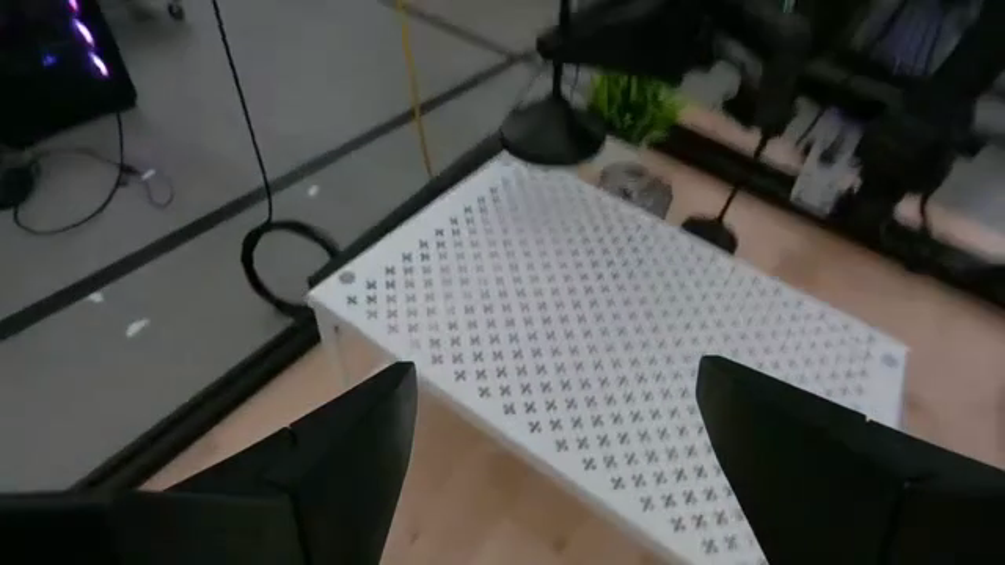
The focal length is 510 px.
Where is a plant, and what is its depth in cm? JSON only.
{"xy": [633, 101], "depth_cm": 55.3}
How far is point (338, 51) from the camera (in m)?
2.573
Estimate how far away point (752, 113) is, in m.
0.253
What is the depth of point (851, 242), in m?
0.638
